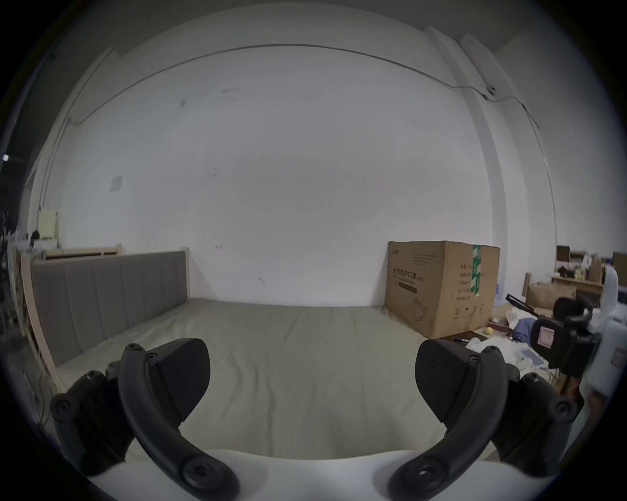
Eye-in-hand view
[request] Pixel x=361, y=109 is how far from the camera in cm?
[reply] In camera coordinates, pixel x=361, y=109 has a depth of 128.6 cm.
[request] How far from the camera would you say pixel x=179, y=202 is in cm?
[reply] In camera coordinates, pixel x=179, y=202 has a depth of 119.5 cm.
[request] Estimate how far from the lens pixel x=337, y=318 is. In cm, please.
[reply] The camera depth at pixel x=337, y=318 is 106.8 cm.
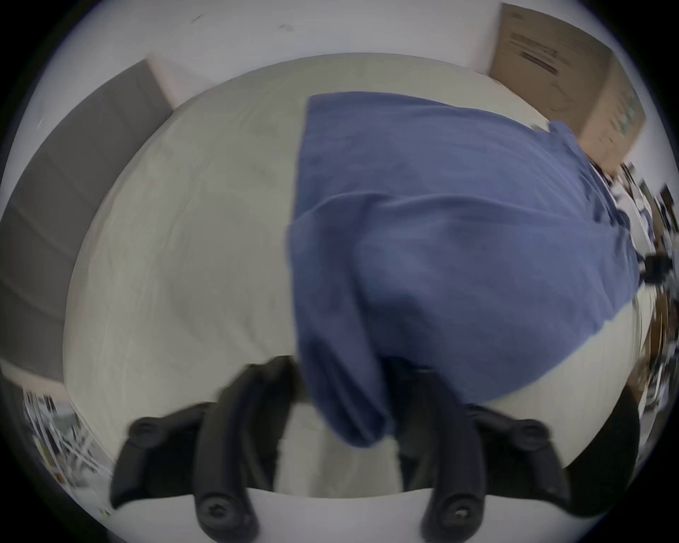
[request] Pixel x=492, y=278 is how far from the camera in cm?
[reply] In camera coordinates, pixel x=492, y=278 has a depth of 14.4 cm.
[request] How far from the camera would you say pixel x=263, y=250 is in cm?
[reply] In camera coordinates, pixel x=263, y=250 has a depth of 13.4 cm.
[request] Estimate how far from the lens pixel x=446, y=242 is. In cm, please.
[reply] The camera depth at pixel x=446, y=242 is 16.2 cm.
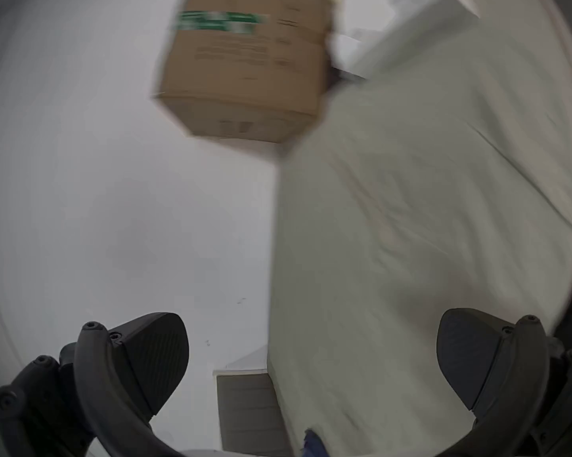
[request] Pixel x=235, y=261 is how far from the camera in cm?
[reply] In camera coordinates, pixel x=235, y=261 has a depth of 130.3 cm.
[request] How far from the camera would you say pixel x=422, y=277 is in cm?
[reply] In camera coordinates, pixel x=422, y=277 has a depth of 27.7 cm.
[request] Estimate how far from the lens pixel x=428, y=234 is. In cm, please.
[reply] The camera depth at pixel x=428, y=234 is 27.0 cm.
